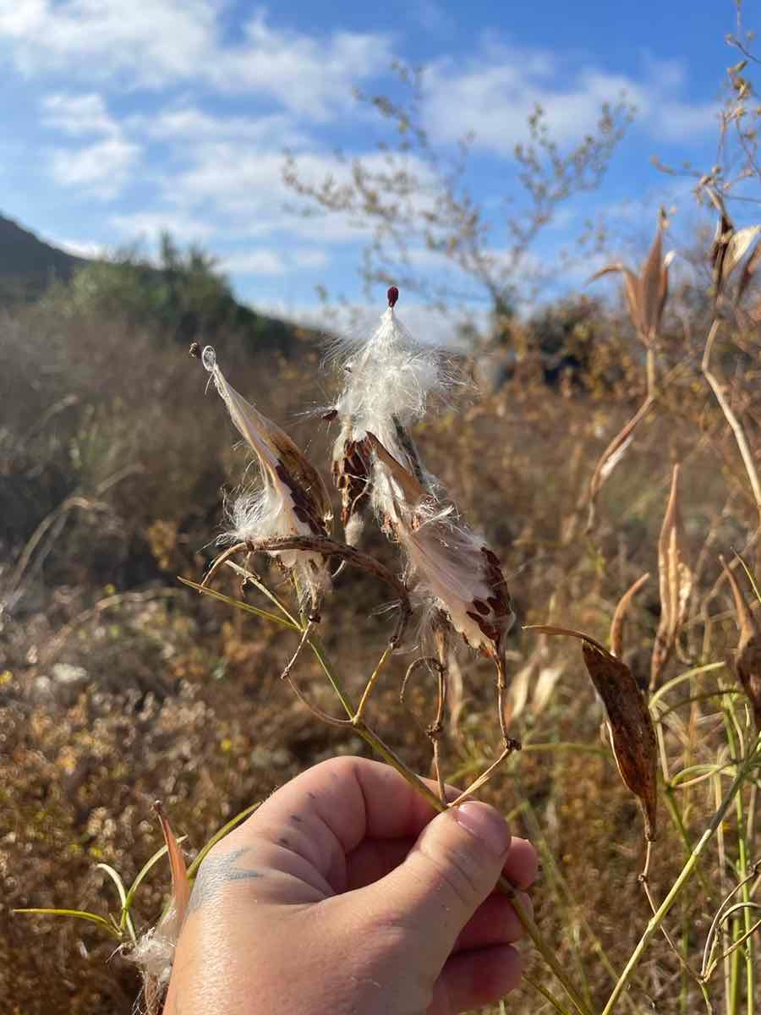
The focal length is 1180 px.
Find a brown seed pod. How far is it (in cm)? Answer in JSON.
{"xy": [670, 584], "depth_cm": 38.5}
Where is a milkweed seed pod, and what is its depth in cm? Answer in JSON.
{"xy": [277, 488], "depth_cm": 30.6}
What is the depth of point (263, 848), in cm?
36.4
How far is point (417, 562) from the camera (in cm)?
30.5
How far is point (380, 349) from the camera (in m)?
0.33
